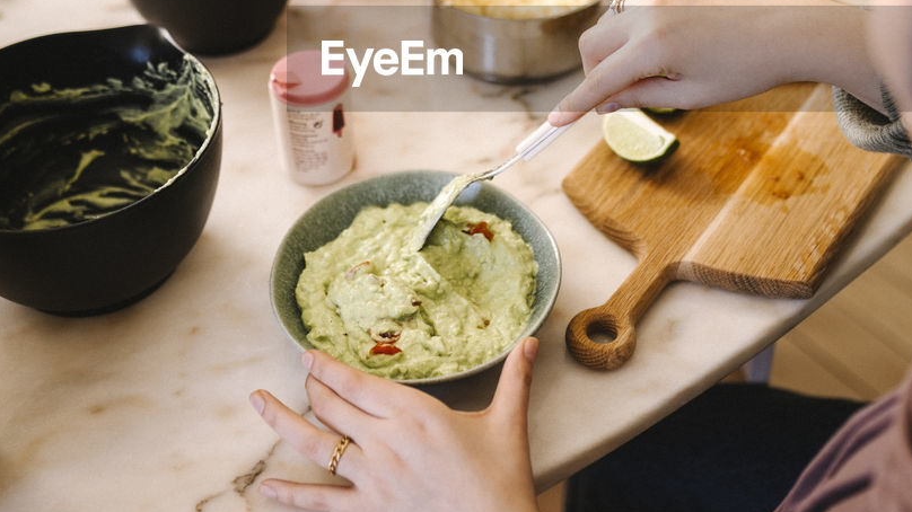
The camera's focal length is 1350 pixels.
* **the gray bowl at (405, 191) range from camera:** 87 cm
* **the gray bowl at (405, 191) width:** 17 cm
